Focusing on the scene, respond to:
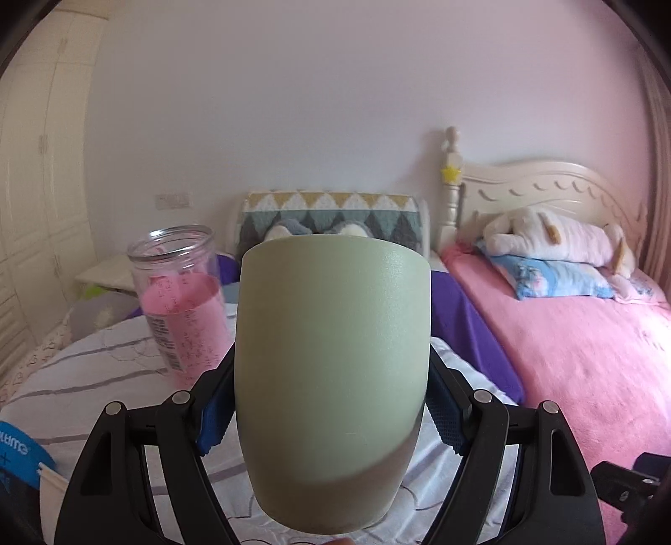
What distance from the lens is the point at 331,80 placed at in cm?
85.5

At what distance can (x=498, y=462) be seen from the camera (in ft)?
0.133

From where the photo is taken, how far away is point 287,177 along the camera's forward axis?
1045mm

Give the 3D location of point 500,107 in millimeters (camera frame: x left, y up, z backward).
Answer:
(-760, 752, -778)

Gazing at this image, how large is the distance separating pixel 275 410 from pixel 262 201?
38.63 inches

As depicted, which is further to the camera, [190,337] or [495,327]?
[495,327]

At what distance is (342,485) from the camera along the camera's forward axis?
6.1 cm

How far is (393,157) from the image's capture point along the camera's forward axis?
95.9 cm

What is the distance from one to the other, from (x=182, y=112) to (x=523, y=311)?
1636 mm

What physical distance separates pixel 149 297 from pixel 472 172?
111.3 centimetres

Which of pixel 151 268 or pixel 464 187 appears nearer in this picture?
pixel 151 268

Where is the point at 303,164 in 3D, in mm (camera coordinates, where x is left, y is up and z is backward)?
(112, 467, -1017)

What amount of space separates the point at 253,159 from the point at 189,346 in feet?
3.475

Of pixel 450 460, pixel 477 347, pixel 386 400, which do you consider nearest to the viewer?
pixel 386 400

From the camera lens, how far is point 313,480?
2.39 inches

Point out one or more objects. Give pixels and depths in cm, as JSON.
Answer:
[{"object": "green cup", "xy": [331, 377], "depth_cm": 6.6}]

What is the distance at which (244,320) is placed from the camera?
3.12 inches

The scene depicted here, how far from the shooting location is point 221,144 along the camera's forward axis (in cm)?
101.2
